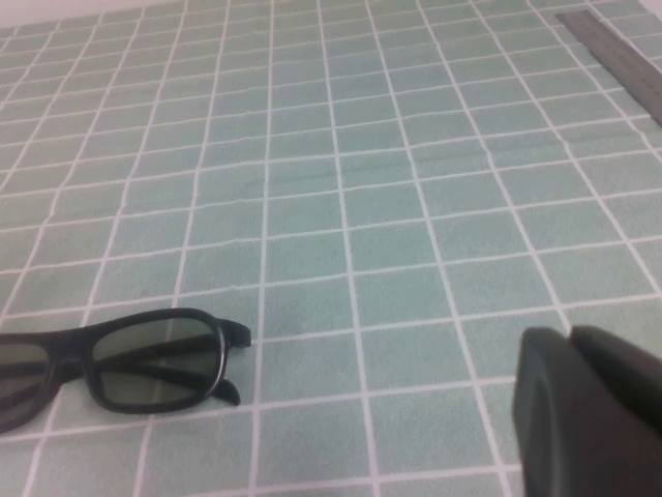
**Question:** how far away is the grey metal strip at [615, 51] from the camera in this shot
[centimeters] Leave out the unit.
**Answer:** 47.6

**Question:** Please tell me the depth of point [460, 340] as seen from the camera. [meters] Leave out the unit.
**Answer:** 0.283

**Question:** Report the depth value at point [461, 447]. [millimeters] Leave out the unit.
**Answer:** 243

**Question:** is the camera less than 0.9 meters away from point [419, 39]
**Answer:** Yes

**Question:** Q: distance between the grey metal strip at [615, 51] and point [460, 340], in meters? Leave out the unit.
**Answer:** 0.316

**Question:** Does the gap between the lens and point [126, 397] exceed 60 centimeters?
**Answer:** No

